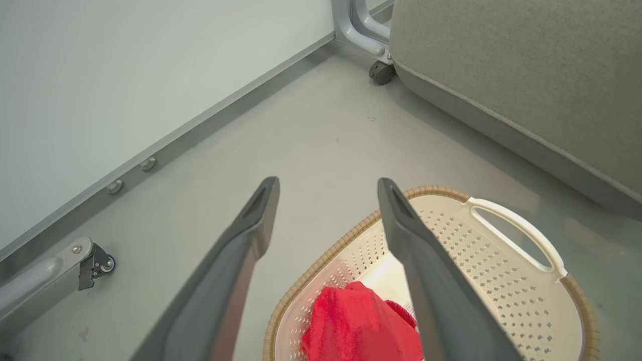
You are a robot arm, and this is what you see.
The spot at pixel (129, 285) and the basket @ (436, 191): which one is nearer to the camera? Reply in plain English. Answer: Depth-wise, of the spot at pixel (129, 285) and the basket @ (436, 191), the nearer is the basket @ (436, 191).
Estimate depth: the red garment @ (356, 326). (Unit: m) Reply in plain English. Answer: From the viewpoint of this photo, the red garment @ (356, 326) is 0.258 m away.
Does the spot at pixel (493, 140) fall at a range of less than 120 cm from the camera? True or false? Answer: True
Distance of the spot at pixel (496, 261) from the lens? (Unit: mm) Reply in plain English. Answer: From where the picture was taken, the spot at pixel (496, 261) is about 280 mm away.
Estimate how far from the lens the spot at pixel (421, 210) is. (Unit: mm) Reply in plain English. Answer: The spot at pixel (421, 210) is at a depth of 312 mm.
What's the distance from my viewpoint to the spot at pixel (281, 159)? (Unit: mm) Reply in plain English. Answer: The depth of the spot at pixel (281, 159) is 526 mm.
